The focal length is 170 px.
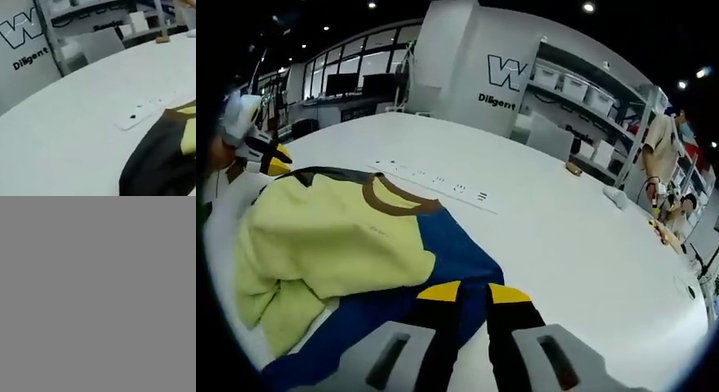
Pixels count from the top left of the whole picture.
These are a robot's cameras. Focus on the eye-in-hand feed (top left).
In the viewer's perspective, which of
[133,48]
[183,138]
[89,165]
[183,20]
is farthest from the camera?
[183,20]

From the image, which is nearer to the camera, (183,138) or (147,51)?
(183,138)

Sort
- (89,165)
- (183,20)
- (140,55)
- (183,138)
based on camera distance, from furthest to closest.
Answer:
(183,20) → (140,55) → (89,165) → (183,138)

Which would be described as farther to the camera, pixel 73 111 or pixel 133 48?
pixel 133 48

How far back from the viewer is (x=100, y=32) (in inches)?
67.79

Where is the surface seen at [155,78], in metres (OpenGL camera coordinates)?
(0.143, 0.053, -0.411)

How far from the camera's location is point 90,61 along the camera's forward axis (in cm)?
168.6

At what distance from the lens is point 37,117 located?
48.2 centimetres

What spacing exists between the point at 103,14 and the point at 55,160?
262.4 centimetres

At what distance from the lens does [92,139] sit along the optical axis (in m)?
0.28

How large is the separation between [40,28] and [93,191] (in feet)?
7.94

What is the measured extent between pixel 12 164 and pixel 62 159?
0.14 metres

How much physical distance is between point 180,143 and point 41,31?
2.43 metres

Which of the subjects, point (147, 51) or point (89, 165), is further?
point (147, 51)

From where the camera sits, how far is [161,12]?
2049 millimetres

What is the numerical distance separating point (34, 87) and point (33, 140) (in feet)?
6.88

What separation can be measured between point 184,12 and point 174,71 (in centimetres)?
98.5

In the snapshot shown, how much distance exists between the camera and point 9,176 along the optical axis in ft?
0.91

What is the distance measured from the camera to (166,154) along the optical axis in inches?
6.18

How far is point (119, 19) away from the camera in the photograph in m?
2.57

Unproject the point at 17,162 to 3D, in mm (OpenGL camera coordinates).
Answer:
(-181, -124, -312)

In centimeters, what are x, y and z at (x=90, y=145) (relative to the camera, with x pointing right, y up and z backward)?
(-1.3, -7.6, -26.7)

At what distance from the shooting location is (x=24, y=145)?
36.3 cm
